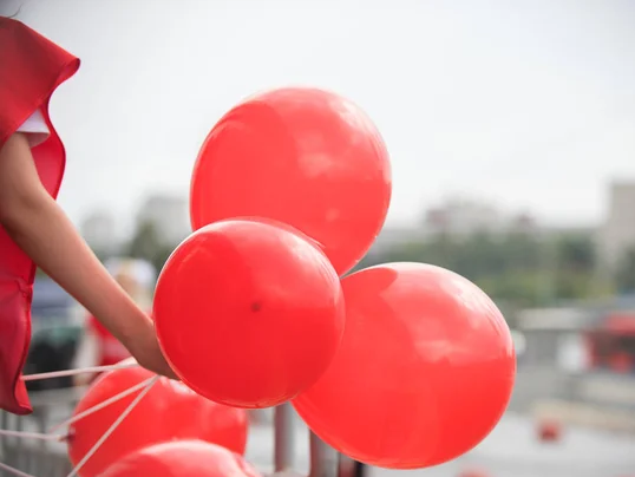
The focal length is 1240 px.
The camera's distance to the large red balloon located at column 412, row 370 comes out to 1.53 metres.
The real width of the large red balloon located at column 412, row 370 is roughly 0.26 metres.
